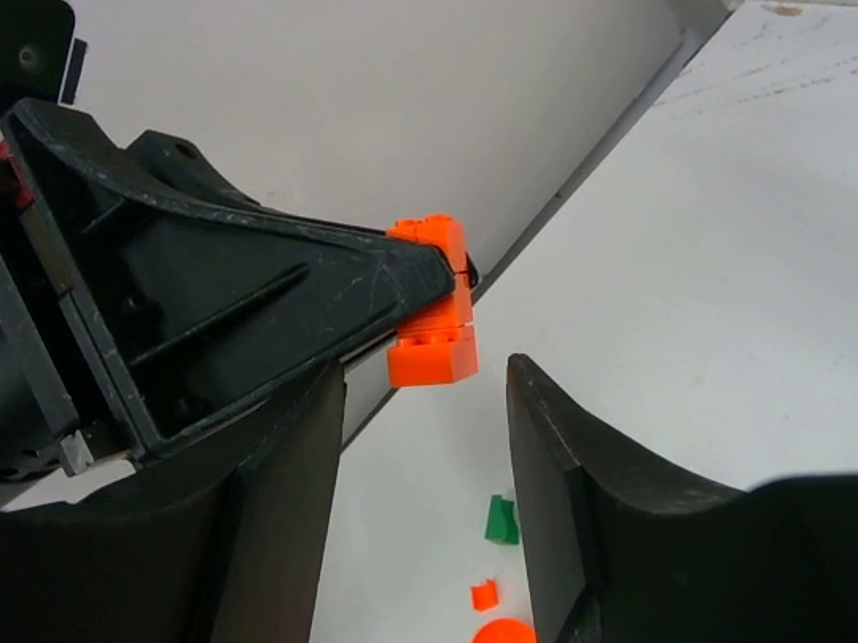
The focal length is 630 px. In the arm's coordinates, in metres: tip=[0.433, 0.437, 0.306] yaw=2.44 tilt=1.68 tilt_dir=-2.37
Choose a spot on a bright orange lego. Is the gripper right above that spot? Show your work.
Bright orange lego: pixel (435, 350)
Going straight down, the gripper lands at: (425, 368)
Offset right in the image ≈ 0.004 m
Offset up in the image ≈ 0.001 m
Image right, in the arm's axes = (cos(yaw), sin(yaw)) = (cos(2.44), sin(2.44)) = (-0.764, 0.645)
Image up, in the arm's axes = (-sin(yaw), cos(yaw)) = (-0.645, -0.764)
Move = offset right × image right + offset up × image up = 0.004 × (-0.764, 0.645) + 0.001 × (-0.645, -0.764) = (-0.004, 0.002) m
Target = tip + move = (0.433, 0.437) + (-0.004, 0.002) = (0.429, 0.439) m
Length of the move = √((-0.004)² + 0.002²) = 0.004 m
Lined up (within 0.02 m)? 0.004 < 0.02, so yes
